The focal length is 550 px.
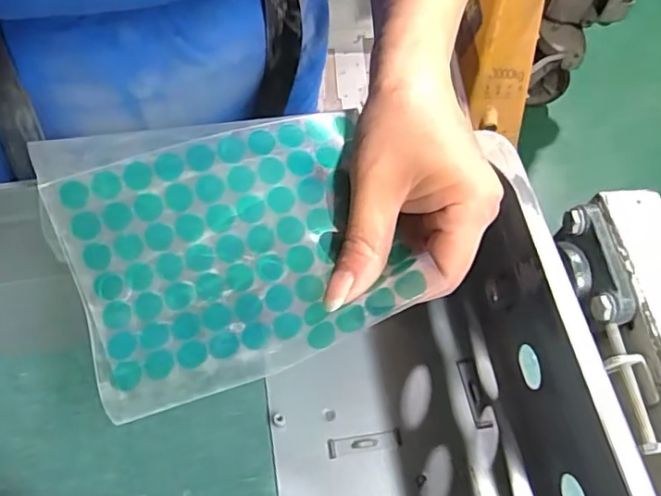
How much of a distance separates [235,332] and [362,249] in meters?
0.061

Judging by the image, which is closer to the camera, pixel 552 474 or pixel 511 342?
pixel 552 474

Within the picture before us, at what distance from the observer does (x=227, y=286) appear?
23.1 centimetres

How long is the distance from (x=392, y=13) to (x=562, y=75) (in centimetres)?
120.7

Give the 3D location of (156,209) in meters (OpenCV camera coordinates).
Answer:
(-0.071, -0.016, 0.226)

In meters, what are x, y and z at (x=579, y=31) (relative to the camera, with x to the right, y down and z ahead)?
(0.567, -0.495, 1.263)

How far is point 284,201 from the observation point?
0.229 meters

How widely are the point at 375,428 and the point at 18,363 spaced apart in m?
0.226

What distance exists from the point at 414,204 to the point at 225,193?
7.7 cm

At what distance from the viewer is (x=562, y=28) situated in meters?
1.255

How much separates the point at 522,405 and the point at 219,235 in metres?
0.216

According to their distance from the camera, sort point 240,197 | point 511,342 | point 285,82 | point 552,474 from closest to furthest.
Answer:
point 240,197
point 552,474
point 511,342
point 285,82

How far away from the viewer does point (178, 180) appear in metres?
0.225

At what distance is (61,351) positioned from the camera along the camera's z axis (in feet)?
1.132

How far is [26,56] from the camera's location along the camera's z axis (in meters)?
0.323

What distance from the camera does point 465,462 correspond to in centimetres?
32.8

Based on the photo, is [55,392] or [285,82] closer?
[55,392]

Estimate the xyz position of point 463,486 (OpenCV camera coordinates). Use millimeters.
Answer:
(77, 139, 322)

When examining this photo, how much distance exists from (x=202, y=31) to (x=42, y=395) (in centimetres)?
24.8

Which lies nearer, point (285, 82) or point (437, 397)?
point (437, 397)

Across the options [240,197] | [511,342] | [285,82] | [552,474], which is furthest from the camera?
[285,82]

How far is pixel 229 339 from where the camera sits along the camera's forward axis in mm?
221

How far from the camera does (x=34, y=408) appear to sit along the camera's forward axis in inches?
13.24
